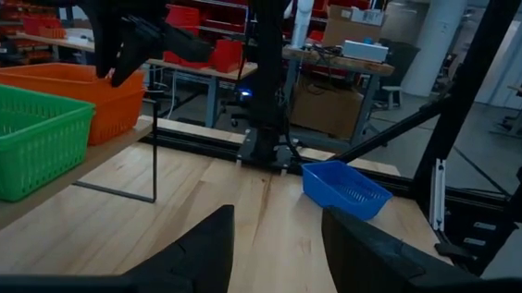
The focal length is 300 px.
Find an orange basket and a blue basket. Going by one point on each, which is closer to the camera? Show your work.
Orange basket: pixel (50, 81), depth ≈ 34.0 cm
Blue basket: pixel (323, 185), depth ≈ 59.0 cm
Compare the depths: 34.0 < 59.0
Closer: orange basket
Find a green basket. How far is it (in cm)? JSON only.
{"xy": [6, 124], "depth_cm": 33.1}
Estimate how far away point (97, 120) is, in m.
0.350
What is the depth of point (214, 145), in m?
0.776
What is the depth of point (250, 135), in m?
0.815
